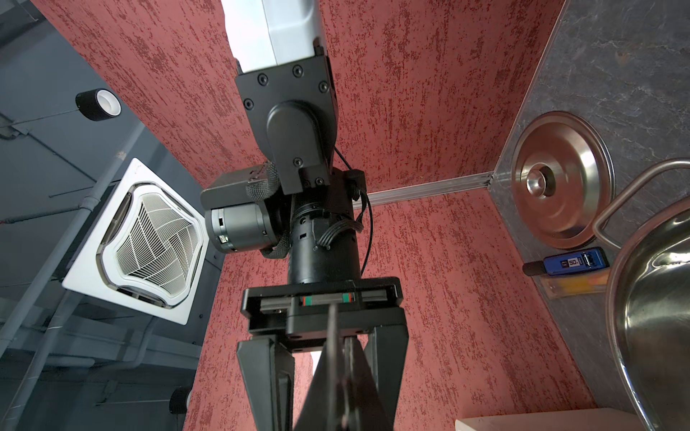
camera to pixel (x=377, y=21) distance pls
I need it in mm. 481
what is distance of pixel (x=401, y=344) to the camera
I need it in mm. 133
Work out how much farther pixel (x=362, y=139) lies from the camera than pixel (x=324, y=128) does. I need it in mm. 538
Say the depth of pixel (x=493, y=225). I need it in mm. 753
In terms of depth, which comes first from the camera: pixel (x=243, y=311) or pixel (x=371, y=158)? pixel (x=243, y=311)
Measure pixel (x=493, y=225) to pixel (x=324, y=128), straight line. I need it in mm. 771
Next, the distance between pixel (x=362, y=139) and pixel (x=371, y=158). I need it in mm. 75
